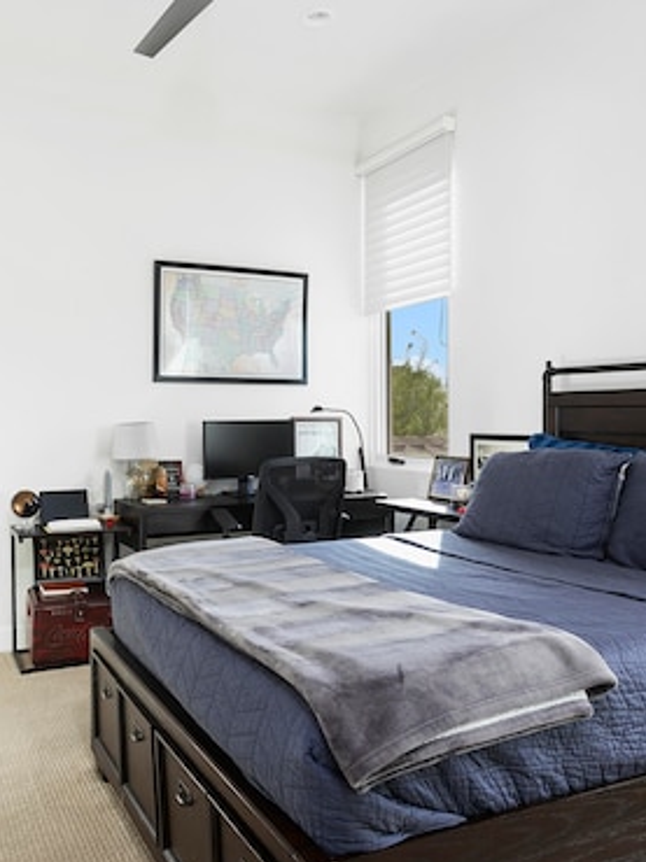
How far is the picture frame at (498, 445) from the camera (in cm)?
388.5
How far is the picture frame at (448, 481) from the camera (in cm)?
405.1
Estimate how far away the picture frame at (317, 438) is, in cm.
470.5
